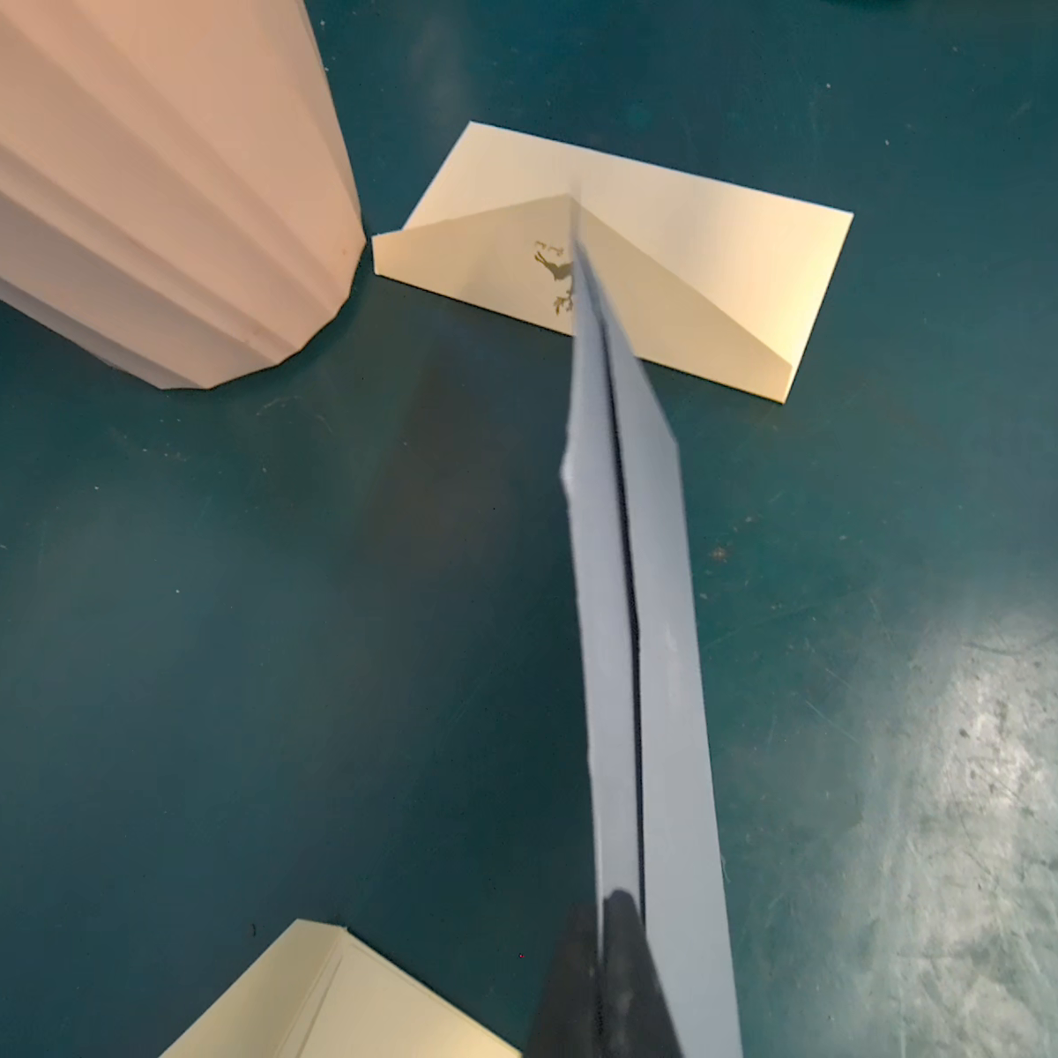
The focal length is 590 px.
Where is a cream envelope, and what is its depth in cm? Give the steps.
Position in the image: (711, 258)
Edges: (430, 185), (818, 308)
Span in the image = sqrt((818 - 430)^2 + (308 - 185)^2) = 407 px
True span: about 20.9 cm
Distance = focal length * true span / span in the image = 590 * 20.9 / 407 = 30.3 cm
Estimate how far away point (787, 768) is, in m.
0.21
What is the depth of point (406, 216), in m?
0.32
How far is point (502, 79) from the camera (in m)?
0.35
